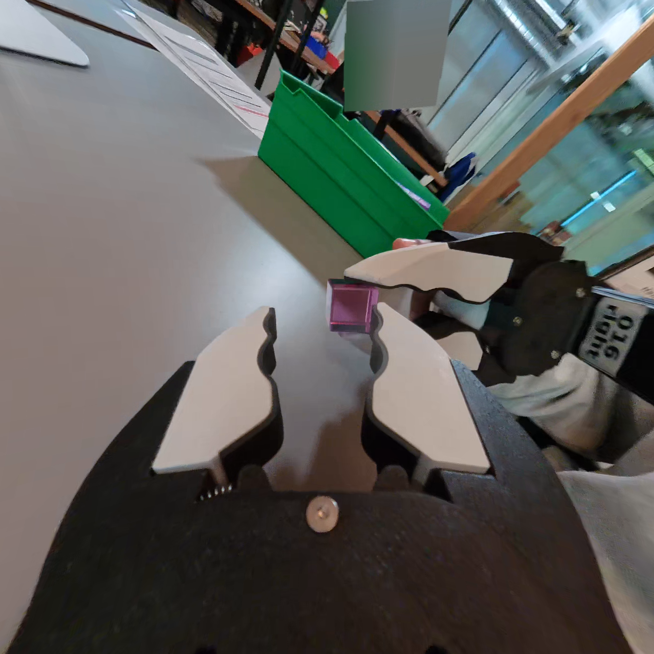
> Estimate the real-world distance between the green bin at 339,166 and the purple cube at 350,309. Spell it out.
twenty-eight centimetres
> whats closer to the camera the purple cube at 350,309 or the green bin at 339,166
the purple cube
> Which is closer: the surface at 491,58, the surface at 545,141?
the surface at 545,141
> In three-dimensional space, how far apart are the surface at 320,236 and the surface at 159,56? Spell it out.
thirty-seven centimetres
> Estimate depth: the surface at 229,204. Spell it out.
twenty-eight centimetres
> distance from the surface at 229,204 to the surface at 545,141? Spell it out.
two hundred ninety-two centimetres
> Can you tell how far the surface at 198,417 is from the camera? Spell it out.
seven centimetres
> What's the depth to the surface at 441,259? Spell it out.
fourteen centimetres
